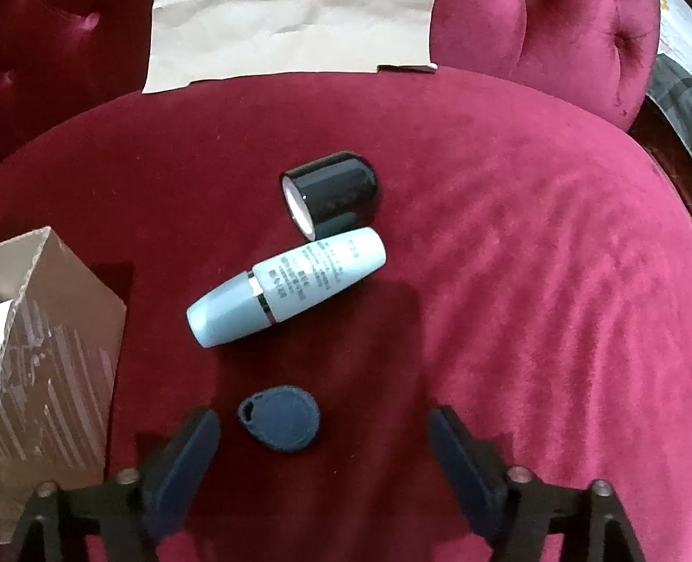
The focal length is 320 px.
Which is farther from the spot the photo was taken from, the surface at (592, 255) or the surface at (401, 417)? the surface at (592, 255)
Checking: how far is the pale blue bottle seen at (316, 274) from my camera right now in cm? roughly 12.9 cm
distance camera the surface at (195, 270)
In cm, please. roughly 15.1 cm
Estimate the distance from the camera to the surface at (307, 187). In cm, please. roughly 13.2 cm
